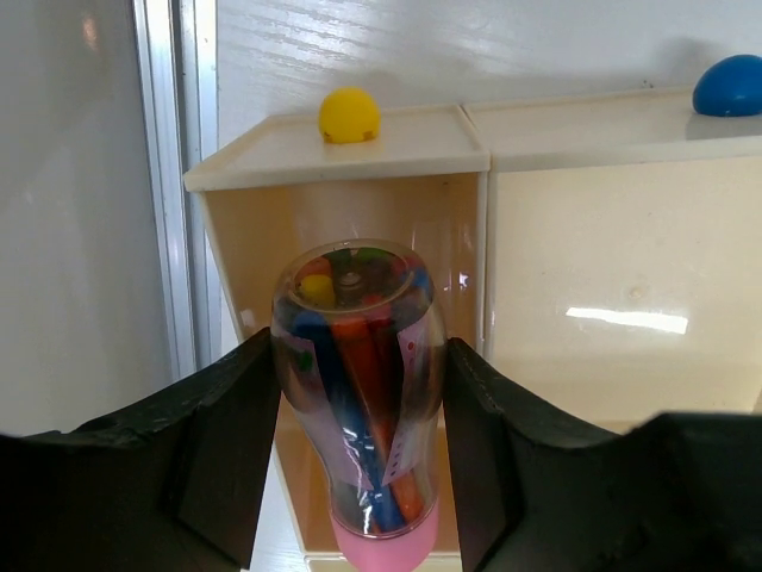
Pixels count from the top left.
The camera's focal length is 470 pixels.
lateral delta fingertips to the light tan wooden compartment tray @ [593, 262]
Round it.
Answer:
The sideways correction needed to align the end effector with the light tan wooden compartment tray @ [593, 262] is 4 inches to the right.
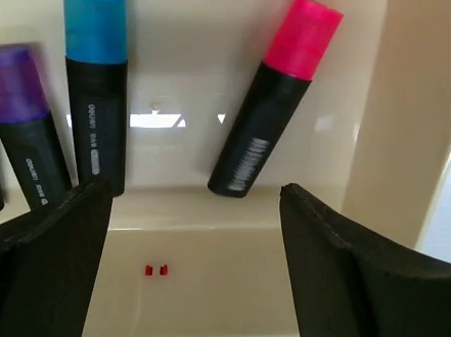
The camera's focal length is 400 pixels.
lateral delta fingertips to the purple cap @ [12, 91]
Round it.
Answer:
The sideways correction needed to align the end effector with the purple cap @ [12, 91] is 3 inches to the left.
